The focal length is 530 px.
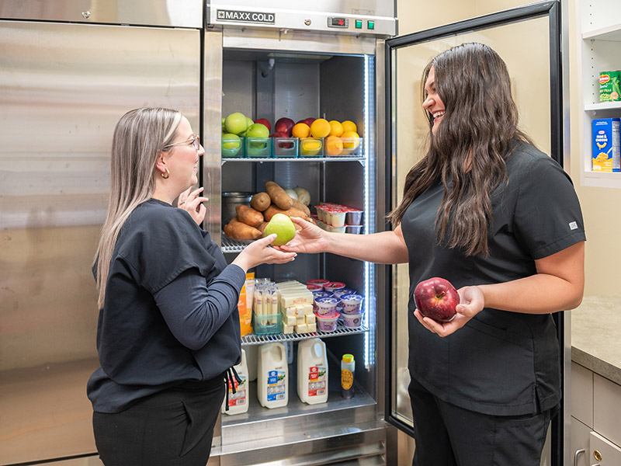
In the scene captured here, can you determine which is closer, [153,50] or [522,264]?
[522,264]

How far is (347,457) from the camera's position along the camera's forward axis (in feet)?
7.49

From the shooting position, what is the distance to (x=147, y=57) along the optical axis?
1954 mm

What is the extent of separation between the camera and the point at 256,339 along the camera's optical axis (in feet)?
7.44

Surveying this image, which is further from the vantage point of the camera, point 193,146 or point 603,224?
point 603,224

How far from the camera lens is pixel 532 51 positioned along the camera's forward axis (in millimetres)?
1663

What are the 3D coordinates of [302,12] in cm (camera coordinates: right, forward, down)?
(-3, 206, -85)

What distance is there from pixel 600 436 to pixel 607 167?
886 millimetres

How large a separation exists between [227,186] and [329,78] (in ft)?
2.44

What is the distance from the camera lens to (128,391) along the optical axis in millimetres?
1358

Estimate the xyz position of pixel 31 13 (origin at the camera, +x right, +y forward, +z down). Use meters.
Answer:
(-0.96, 1.84, -0.75)

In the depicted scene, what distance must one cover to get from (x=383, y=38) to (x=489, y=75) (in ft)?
3.17

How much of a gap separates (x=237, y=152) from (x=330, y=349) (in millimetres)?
1242

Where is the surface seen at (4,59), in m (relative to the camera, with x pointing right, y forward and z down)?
(-1.05, 1.83, -0.59)

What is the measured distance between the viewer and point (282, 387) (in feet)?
7.83

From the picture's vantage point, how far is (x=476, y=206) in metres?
1.28

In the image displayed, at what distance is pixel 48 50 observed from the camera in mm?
1862

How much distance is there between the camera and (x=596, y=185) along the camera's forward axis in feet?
6.17

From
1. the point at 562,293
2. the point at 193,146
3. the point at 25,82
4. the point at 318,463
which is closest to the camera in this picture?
the point at 562,293

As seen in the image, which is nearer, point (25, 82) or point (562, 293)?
point (562, 293)

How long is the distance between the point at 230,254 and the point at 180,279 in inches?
51.4

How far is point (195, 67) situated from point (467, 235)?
1250 millimetres

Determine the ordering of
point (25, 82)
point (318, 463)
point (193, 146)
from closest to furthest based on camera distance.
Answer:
point (193, 146) → point (25, 82) → point (318, 463)
